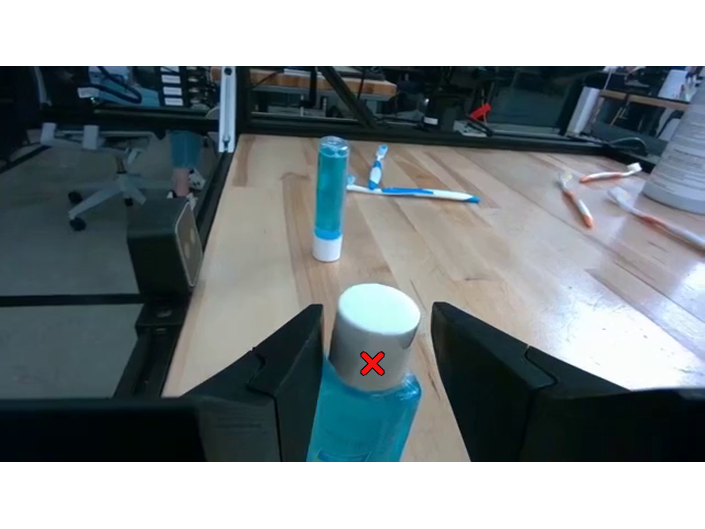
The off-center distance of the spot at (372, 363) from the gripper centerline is 5 mm to the left.
